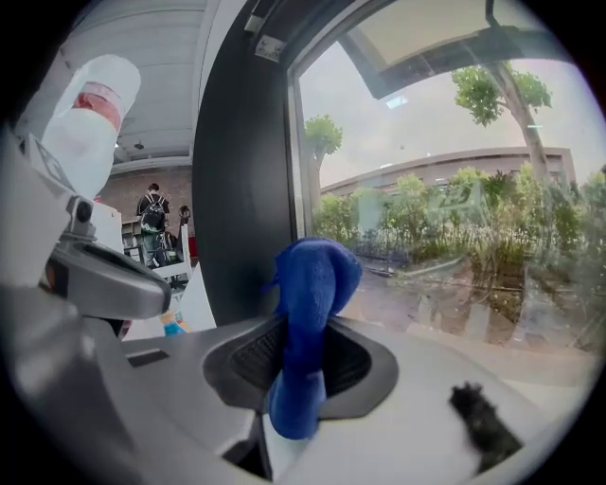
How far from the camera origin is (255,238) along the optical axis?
155 mm

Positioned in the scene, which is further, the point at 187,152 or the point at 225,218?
the point at 187,152

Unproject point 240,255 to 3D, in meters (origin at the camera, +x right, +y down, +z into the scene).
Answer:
(-0.070, 0.012, 0.146)

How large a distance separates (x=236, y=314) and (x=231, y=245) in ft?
0.26

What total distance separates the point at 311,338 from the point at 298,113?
0.876 ft

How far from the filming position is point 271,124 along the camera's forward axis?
150mm

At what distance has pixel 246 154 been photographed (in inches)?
5.49

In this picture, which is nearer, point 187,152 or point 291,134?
point 291,134

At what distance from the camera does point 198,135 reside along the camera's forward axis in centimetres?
10.8

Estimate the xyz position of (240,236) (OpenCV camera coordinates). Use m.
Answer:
(-0.068, -0.008, 0.146)

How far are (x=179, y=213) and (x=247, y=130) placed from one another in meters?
3.78

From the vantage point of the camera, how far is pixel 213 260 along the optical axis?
0.430 ft

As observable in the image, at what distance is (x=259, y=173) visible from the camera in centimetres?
15.1

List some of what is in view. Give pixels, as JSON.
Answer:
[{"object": "window glass", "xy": [454, 190]}]

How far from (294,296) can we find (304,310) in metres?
0.01

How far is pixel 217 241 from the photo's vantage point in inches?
5.22

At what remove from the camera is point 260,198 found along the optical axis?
0.15 meters
